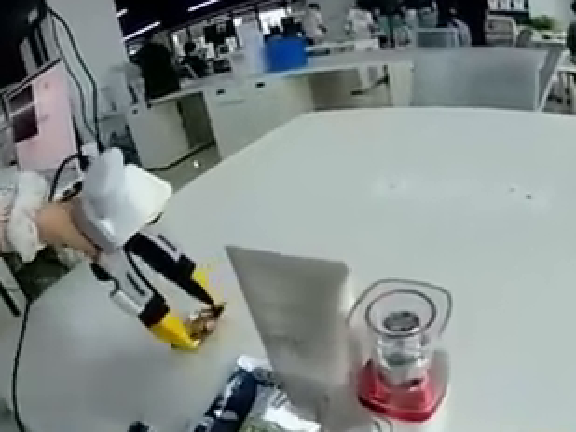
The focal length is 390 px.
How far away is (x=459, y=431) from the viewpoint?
235mm

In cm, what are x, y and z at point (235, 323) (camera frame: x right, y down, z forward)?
(-5.8, 11.5, 41.1)

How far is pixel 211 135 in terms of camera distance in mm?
3840

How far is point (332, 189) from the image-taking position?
670 mm

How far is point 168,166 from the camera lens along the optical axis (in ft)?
12.42

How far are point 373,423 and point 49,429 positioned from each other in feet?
1.20

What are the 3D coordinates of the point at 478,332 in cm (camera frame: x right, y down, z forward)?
(17.4, 10.3, 31.6)

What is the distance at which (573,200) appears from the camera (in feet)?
1.56

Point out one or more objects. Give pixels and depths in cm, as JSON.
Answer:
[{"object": "tall white tube", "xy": [299, 324], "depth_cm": 16.4}, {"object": "gold jar", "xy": [205, 317], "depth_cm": 40.7}]

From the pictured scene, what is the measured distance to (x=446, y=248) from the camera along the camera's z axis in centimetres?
44.4

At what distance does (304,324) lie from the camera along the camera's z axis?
0.16 meters

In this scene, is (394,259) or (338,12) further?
(338,12)

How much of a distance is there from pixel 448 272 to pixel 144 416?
350 mm

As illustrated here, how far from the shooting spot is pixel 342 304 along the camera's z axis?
0.15 metres

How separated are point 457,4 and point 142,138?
340.5 cm

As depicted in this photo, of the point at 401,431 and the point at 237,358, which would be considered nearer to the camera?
the point at 401,431

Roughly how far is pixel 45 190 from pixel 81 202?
54 mm

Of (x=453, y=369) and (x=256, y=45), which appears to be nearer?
(x=453, y=369)
